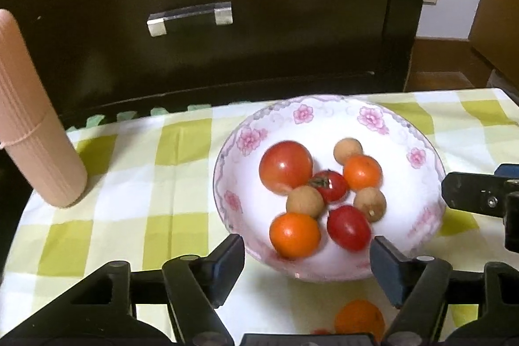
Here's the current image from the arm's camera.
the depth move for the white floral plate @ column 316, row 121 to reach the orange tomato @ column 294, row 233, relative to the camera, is closer
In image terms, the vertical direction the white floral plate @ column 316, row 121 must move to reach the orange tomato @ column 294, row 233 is down.
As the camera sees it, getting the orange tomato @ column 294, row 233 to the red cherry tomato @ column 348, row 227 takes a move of 3.7 centimetres to the right, 0.2 centimetres up and 1.3 centimetres forward.
